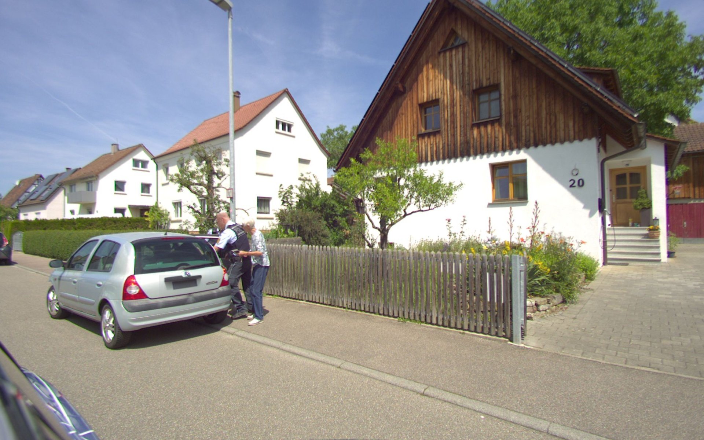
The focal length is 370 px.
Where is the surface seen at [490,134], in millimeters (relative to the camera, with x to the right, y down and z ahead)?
(4830, -2768, 12313)

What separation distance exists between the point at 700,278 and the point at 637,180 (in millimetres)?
6956

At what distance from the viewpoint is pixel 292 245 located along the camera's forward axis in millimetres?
6947

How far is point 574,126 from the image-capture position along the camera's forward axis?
10751 millimetres

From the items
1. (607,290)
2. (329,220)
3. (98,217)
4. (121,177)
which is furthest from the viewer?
(121,177)

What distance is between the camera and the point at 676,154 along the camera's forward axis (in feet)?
42.9

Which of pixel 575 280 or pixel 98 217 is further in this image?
pixel 98 217

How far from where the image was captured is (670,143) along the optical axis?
1188 cm

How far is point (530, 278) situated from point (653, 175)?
1082 centimetres

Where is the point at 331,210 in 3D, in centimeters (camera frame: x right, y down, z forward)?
(-67, -36, 1641)

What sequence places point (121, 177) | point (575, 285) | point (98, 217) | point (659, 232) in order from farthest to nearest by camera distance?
1. point (121, 177)
2. point (98, 217)
3. point (659, 232)
4. point (575, 285)

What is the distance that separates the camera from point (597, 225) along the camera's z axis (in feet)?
34.1

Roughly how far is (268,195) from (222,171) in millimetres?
12418

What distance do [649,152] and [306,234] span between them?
12291mm

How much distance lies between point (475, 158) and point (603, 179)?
3725 millimetres

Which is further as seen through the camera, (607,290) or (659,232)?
(659,232)

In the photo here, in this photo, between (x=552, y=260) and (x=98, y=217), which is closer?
(x=552, y=260)

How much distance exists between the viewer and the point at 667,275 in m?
8.71

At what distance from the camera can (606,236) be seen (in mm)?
10841

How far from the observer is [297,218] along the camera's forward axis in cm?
1416

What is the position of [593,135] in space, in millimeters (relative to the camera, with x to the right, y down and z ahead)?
(7034, -2319, 10427)

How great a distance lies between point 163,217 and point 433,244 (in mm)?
22885

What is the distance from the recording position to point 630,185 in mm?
12932
